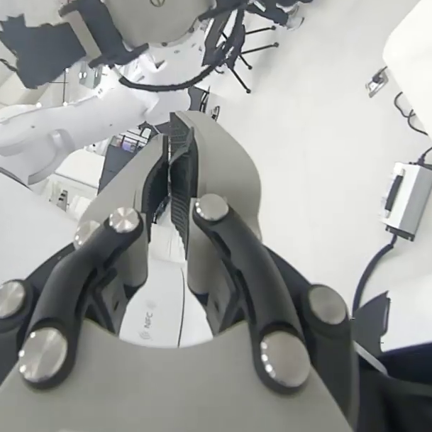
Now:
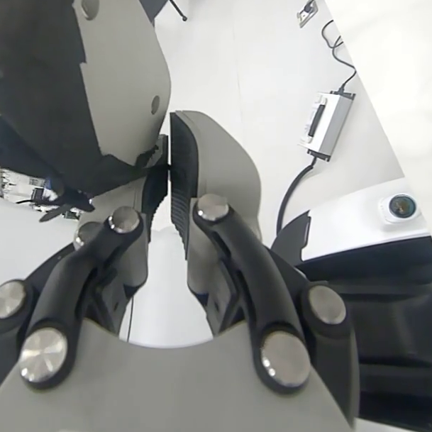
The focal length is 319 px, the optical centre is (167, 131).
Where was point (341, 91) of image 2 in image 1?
[421, 162]
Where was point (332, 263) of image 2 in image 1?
[420, 357]
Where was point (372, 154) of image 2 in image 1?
out of view
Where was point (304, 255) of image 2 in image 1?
[384, 345]
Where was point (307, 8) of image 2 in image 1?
[376, 79]
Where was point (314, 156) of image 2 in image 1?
[394, 233]
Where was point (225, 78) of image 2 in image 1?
[289, 148]
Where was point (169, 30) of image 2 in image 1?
[233, 102]
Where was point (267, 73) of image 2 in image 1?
[333, 143]
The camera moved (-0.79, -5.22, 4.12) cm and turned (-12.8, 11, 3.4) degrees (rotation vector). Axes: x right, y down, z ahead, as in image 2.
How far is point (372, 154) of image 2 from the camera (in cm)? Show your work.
Match in image 1: out of view, so can't triangulate
Estimated depth ≈ 111.7 cm
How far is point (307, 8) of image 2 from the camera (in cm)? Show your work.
Match in image 1: (376, 79)
Lens distortion: small
Corrected for the turn = (376, 79) rotated by (12.8, -11, -3.4) degrees = (302, 1)
Shift in y = 1 - 8 = -7 px, too small to triangulate
Estimated depth ≈ 166.9 cm
